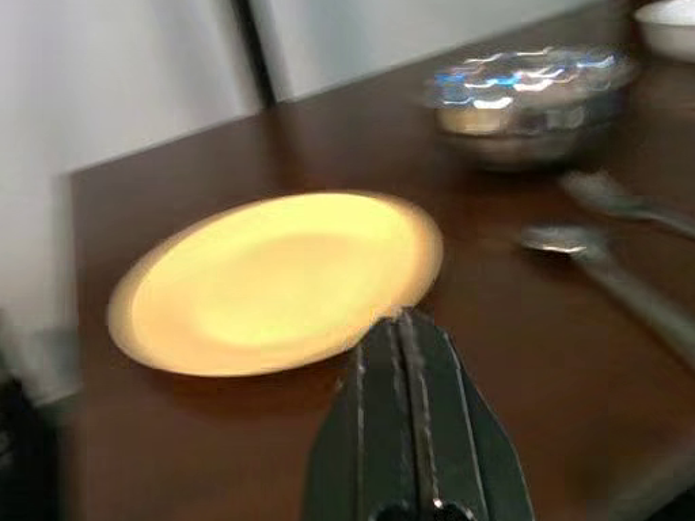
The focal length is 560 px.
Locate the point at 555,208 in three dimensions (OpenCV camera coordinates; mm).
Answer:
(142, -36, 370)

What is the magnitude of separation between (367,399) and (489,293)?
0.785 ft

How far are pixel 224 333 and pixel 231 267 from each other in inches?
2.70

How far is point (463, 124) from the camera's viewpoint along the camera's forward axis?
1.348 feet

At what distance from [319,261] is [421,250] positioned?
0.07 meters

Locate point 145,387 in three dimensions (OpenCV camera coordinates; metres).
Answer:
(-0.110, 0.069, 0.299)

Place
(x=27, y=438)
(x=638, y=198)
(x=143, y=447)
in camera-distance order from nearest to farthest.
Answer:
(x=143, y=447) → (x=638, y=198) → (x=27, y=438)

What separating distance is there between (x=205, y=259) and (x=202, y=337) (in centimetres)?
8.4

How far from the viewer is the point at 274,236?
39.9 cm

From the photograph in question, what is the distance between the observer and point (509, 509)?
67mm

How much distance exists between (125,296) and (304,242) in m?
0.13

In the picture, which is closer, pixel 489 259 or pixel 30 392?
pixel 489 259

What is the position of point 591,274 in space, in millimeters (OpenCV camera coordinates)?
(137, 8, 306)

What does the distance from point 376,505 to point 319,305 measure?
10.40 inches

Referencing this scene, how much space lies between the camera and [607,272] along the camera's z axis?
306 millimetres

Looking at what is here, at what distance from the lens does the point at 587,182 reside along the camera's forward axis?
1.284ft

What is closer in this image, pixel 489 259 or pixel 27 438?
pixel 489 259

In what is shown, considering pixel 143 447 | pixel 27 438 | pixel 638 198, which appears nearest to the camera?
pixel 143 447

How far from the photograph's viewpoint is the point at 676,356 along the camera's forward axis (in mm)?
249

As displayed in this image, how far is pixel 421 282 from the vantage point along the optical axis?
323mm

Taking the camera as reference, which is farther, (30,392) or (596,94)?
(30,392)

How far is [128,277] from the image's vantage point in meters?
0.40

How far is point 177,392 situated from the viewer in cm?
29.0
